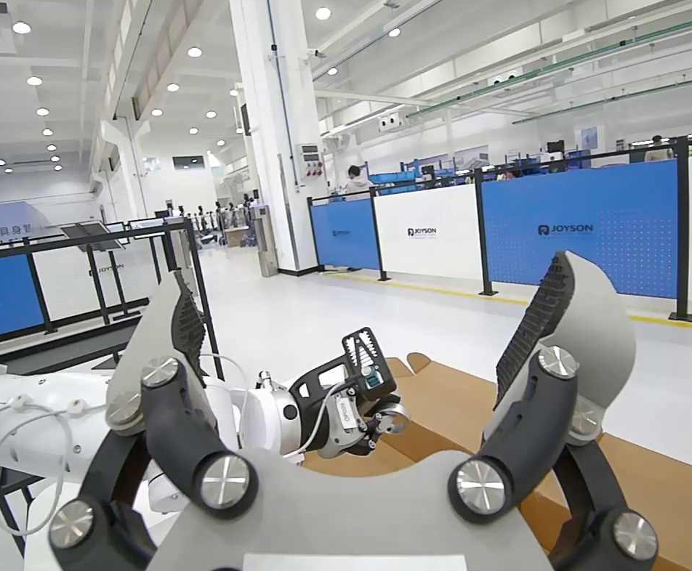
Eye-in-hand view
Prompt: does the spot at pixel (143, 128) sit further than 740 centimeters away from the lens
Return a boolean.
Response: False

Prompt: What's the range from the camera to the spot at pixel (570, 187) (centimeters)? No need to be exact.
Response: Its depth is about 248 centimeters.

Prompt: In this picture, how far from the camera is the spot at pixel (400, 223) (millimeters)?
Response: Around 3758 millimeters.

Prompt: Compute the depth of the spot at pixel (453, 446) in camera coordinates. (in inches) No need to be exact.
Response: 19 inches or so.

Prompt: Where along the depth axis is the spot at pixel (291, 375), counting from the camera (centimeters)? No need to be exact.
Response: It's roughly 234 centimeters from the lens.

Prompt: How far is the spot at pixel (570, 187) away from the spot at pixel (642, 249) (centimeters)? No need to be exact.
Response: Estimated: 66 centimeters.

